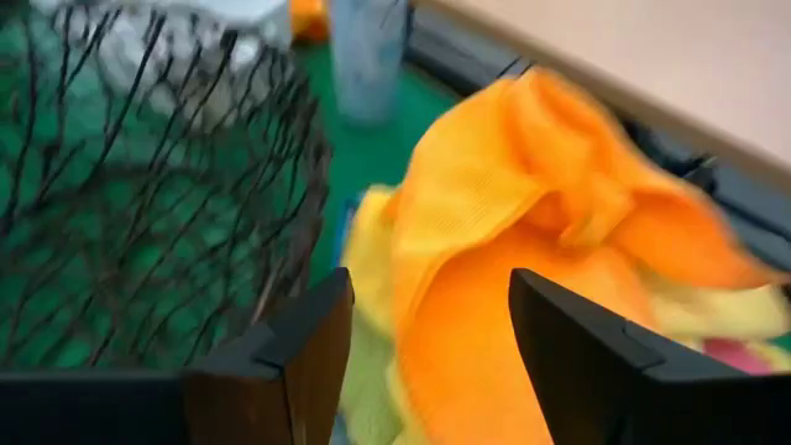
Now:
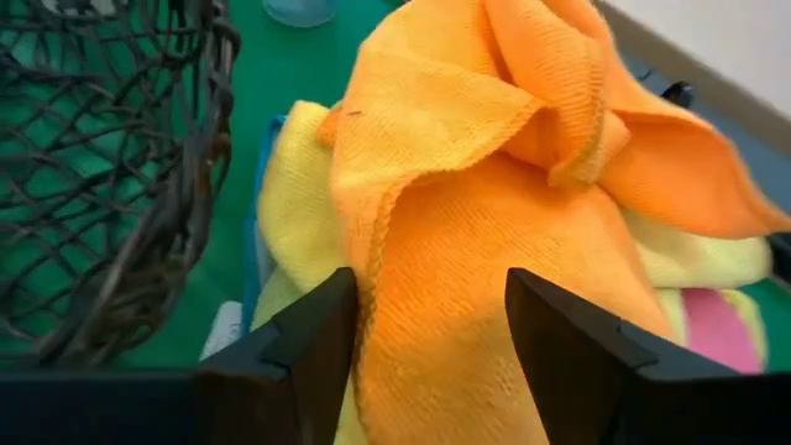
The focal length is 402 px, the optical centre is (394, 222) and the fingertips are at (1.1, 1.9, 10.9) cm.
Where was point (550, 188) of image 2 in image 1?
[562, 251]
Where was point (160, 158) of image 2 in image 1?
[262, 230]
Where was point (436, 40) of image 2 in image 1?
[471, 143]
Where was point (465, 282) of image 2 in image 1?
[493, 326]
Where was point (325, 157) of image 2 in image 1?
[388, 233]
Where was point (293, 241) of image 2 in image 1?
[365, 290]
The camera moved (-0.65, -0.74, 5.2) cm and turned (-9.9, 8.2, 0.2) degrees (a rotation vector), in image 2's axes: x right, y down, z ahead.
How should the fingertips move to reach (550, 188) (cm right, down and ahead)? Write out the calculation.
In image 1: (562, 251)
Lens distortion: small
Without the rotation = (562, 251) rotated by (9.9, -8.2, -0.2) degrees = (498, 181)
Disparity in x = 498 − 550 = -52 px
Pixels from centre = 498 − 394 = 104 px
Depth = (focal length × move right − pixels from centre × move ahead) ÷ disparity = (402 × (-0.65) − 104 × 5.2) ÷ (-52) = (-261.3 − 540.8) ÷ (-52) = -802.1 ÷ (-52) = 15.4 cm
Right of the camera = (x − centre x) × depth ÷ focal length = (550 − 394) × 15.4 ÷ 402 = 6.0 cm
Down from the camera = (y − centre y) × depth ÷ focal length = (188 − 222) × 15.4 ÷ 402 = -1.3 cm
Offset = (right, down, depth) − fingertips = (6.0, -1.3, 15.4) − (1.1, 1.9, 10.9) = (4.9, -3.2, 4.5) cm
If I closed now, would that point be between the fingertips? no
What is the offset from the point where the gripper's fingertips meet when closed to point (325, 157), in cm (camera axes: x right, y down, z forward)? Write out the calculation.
In image 1: (388, 233)
Lens distortion: small
Without the rotation = (388, 233) rotated by (9.9, -8.2, -0.2) degrees = (329, 163)
Disparity in y = 163 − 157 = 6 px, too small to triangulate
Depth ≈ 15.8 cm
Right of the camera = (x − centre x) × depth ÷ focal length = (325 − 394) × 15.8 ÷ 402 = -2.7 cm
Down from the camera = (y − centre y) × depth ÷ focal length = (157 − 222) × 15.8 ÷ 402 = -2.6 cm
Offset = (right, down, depth) − fingertips = (-2.7, -2.6, 15.8) − (1.1, 1.9, 10.9) = (-3.8, -4.5, 4.9) cm
If I closed now, would that point be between the fingertips? no
